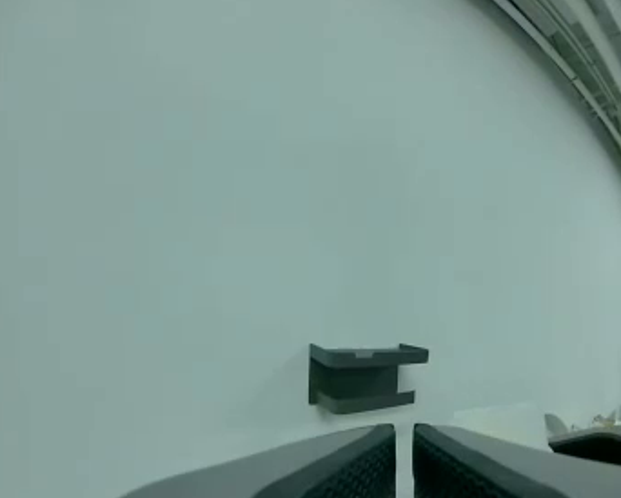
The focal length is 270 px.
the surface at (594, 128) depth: 123.3 cm
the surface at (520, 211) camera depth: 68.1 cm
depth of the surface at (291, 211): 46.0 cm
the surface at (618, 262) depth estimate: 104.0 cm
